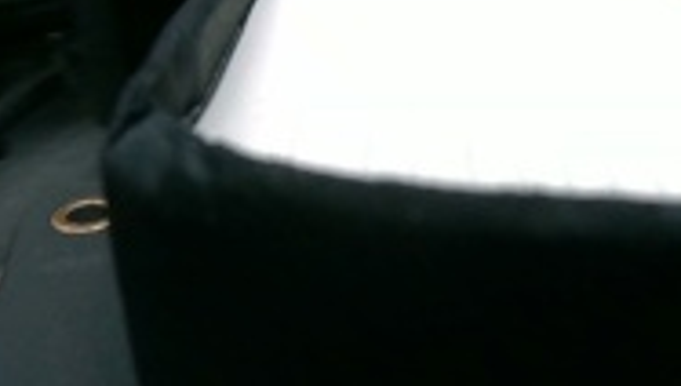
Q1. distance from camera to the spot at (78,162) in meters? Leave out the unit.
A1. 1.97

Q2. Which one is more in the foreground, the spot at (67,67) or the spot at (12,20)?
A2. spot at (12,20)

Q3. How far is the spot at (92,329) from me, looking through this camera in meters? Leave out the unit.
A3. 0.07

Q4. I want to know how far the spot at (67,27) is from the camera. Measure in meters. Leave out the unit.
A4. 1.90

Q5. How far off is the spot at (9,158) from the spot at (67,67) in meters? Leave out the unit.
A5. 0.29

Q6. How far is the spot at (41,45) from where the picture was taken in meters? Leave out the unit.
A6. 2.18

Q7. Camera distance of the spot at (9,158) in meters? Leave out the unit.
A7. 2.02

